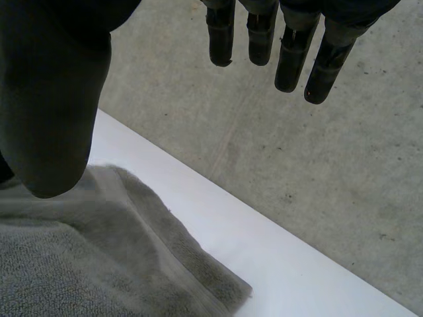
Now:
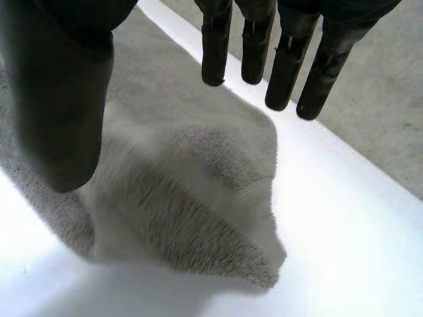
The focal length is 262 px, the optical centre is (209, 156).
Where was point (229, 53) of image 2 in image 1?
[196, 172]
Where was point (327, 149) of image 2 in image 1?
[310, 276]
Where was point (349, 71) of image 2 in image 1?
[313, 185]
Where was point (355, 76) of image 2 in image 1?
[321, 190]
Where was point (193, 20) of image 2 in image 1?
[158, 142]
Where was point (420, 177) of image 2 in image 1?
[413, 291]
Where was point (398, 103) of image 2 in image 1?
[367, 214]
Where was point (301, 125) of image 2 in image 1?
[277, 249]
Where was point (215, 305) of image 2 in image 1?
out of view
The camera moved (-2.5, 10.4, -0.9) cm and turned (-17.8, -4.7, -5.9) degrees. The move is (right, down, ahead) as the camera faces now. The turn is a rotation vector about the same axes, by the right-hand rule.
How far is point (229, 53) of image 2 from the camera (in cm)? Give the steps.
Same point in image 1: (196, 172)
Lens distortion: small
Without the rotation = (196, 172) rotated by (17.8, 4.7, 5.9) degrees = (220, 89)
Parallax in y = 89 - 53 = 36 px
Pixels from centre = 89 - 156 = -67 px
Depth = (focal length * move down - pixels from centre * move ahead) / parallax = (262 * 10.4 - (-67) * (-0.9)) / 36 = (2724.8 - 60.3) / 36 = 2664.5 / 36 = 74.0 cm
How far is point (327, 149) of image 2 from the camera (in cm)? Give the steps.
Same point in image 1: (310, 276)
Lens distortion: small
Without the rotation = (310, 276) rotated by (17.8, 4.7, 5.9) degrees = (317, 200)
Parallax in y = 200 - 149 = 51 px
Pixels from centre = 200 - 156 = 44 px
Depth = (focal length * move down - pixels from centre * move ahead) / parallax = (262 * 10.4 - 44 * (-0.9)) / 51 = (2724.8 - (-39.6)) / 51 = 2764.4 / 51 = 54.2 cm
